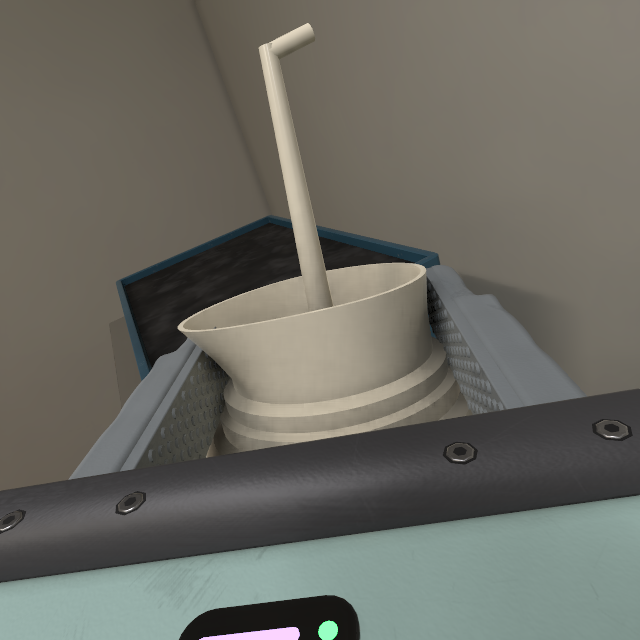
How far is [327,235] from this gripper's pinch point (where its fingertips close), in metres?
0.42

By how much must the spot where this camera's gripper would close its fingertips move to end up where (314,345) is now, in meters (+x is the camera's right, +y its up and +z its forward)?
(-0.005, -0.009, -0.061)

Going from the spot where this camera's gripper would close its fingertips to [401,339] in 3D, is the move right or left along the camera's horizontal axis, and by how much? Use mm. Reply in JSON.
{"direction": "right", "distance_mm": 20}

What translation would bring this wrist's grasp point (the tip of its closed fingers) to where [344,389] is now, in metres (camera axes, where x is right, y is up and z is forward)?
(0.003, -0.021, -0.057)

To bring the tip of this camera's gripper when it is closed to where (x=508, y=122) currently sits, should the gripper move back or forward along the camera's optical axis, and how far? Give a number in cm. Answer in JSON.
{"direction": "forward", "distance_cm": 31.8}

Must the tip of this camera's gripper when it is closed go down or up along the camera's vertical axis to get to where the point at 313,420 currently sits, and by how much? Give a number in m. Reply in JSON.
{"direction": "down", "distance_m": 0.029}

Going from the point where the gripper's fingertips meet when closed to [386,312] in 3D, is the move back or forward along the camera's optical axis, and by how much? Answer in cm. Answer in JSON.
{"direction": "back", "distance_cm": 5.8}

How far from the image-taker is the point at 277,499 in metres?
0.07

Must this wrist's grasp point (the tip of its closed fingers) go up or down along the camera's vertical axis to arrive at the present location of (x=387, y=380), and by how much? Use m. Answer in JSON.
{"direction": "down", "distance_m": 0.019}

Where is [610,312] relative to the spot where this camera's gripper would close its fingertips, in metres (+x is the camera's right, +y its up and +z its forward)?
(0.310, 0.006, 0.315)

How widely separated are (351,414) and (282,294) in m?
0.08

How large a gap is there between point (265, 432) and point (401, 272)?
3.04 inches

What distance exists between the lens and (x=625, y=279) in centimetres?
46.7

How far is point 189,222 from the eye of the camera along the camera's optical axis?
128.1 cm

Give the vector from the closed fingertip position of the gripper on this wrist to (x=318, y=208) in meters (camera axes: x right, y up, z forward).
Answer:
(-0.007, 0.253, 0.873)

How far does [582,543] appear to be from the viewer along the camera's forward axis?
4.9 cm

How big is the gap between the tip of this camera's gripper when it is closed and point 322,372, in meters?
0.06

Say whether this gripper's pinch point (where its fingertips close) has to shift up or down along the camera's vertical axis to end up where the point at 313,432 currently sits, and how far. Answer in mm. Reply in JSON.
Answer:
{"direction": "down", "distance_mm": 33}

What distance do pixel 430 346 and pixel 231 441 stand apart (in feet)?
0.23

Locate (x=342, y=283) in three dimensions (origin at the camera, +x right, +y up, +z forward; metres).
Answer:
(0.009, 0.015, 0.190)
